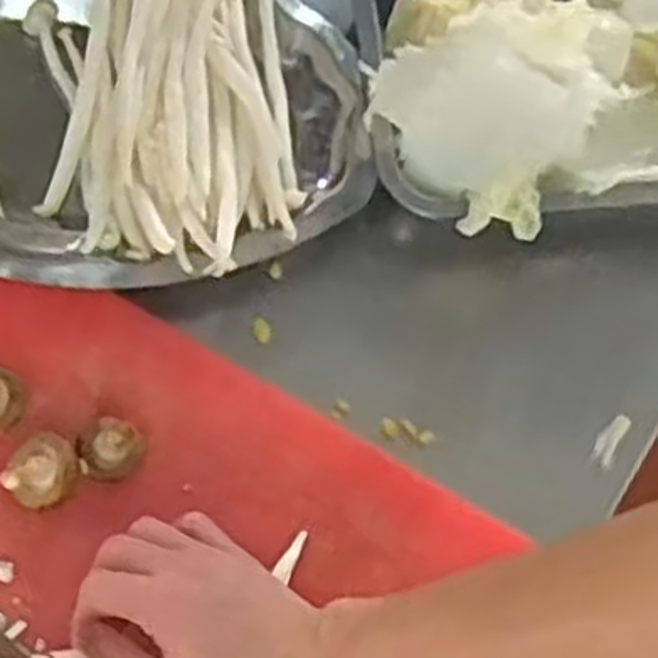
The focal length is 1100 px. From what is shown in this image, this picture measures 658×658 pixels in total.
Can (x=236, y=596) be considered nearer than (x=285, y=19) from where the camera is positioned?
Yes

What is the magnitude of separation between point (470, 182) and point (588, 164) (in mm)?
66

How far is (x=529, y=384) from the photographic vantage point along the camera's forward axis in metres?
0.691

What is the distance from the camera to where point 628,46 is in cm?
67.3

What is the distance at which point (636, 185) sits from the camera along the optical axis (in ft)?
2.249

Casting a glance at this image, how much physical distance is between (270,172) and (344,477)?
180mm

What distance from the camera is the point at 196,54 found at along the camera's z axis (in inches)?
25.72

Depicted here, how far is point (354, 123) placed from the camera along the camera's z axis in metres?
0.694

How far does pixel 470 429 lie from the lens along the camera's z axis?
0.683 meters

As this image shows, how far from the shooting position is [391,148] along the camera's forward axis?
673mm

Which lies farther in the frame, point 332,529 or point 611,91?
point 611,91

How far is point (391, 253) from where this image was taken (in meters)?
0.710

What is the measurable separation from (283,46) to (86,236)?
171 mm

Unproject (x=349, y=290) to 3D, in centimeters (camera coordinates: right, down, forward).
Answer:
(1.1, -2.3, 70.0)

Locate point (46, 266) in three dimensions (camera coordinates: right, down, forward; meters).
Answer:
(-0.160, -0.036, 0.619)

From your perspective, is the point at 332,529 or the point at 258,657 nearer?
the point at 258,657

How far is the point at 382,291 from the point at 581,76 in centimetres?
16.0

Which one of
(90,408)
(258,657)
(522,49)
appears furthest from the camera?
(522,49)

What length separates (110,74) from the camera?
677mm

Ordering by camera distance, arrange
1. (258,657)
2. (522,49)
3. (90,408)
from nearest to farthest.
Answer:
(258,657)
(90,408)
(522,49)

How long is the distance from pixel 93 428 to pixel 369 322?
0.625ft

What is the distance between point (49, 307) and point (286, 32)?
0.228 m

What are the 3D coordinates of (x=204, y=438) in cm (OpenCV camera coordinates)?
(-6.9, 6.1, 61.1)
